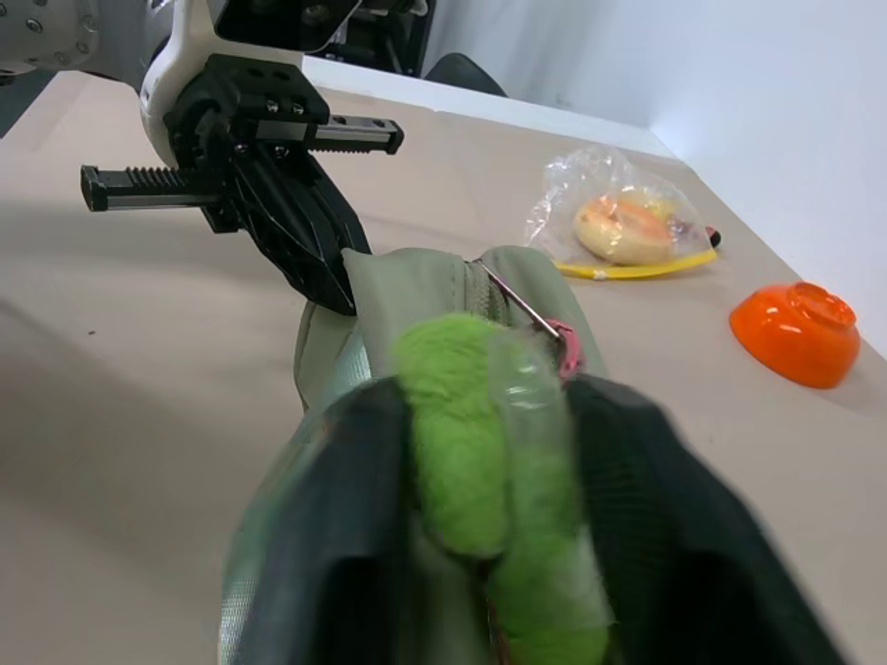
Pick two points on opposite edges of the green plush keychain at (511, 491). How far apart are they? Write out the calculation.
True size: about 2.4 cm
Endpoints: (421, 509), (574, 479)
Apparent size = sqrt((574 - 421)^2 + (509 - 479)^2) = 156 px
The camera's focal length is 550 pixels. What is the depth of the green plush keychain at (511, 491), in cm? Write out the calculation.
Depth = focal length * true size / apparent size = 550 * 2.4 / 156 = 8.5 cm
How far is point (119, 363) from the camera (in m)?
0.29
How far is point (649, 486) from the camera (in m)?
0.07
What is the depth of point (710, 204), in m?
0.72
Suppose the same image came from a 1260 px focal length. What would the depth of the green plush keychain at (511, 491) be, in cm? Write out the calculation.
Depth = focal length * true size / apparent size = 1260 * 2.4 / 156 = 19.4 cm
